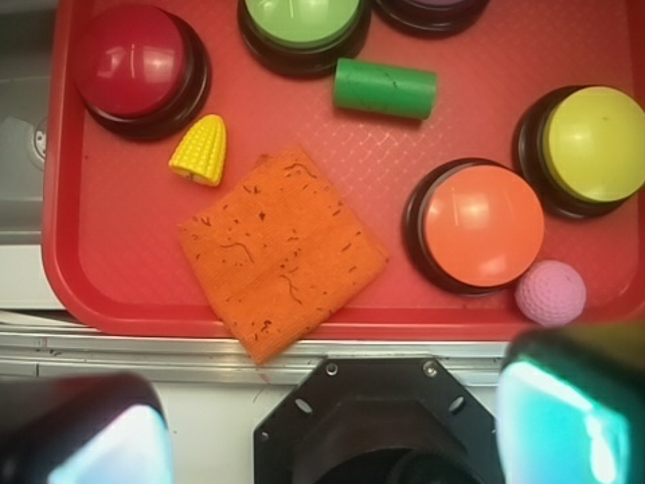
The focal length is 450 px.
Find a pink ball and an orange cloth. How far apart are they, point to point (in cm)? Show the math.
Pink ball: pixel (552, 291), depth ~ 26.4 cm
Orange cloth: pixel (281, 252), depth ~ 26.7 cm
Offset across the image ~ 16.5 cm
Depth offset = 26.7 - 26.4 = 0.3 cm
Total distance = sqrt(offset across the image**2 + depth offset**2) = sqrt(16.5**2 + 0.3**2) = 16.5 cm
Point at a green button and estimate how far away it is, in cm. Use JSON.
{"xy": [304, 0], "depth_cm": 25.7}
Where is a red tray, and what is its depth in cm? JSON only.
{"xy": [105, 288], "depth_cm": 28.3}
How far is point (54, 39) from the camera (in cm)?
29.3
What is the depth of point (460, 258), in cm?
25.6
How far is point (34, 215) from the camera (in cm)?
28.8
